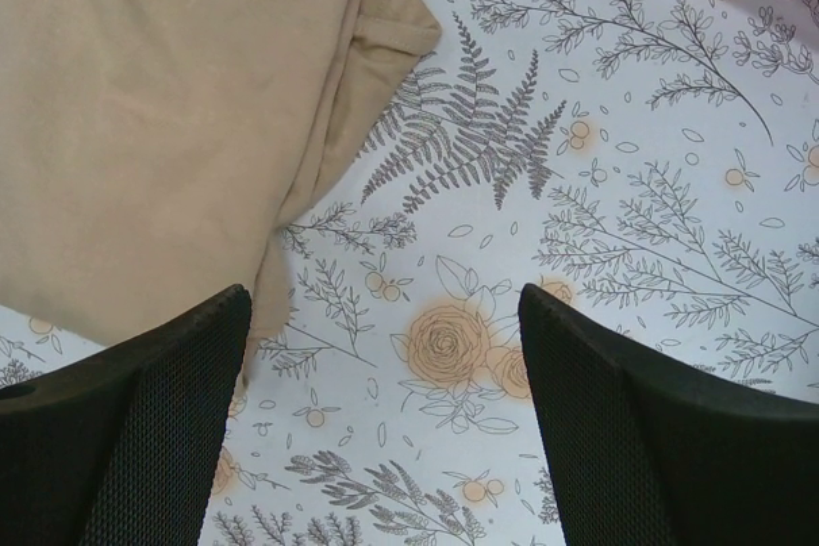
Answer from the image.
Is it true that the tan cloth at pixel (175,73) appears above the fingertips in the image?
yes

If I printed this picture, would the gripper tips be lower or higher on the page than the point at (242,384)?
higher

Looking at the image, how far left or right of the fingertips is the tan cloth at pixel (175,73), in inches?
3.7in to the left

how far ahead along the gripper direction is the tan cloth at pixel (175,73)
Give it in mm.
about 123mm

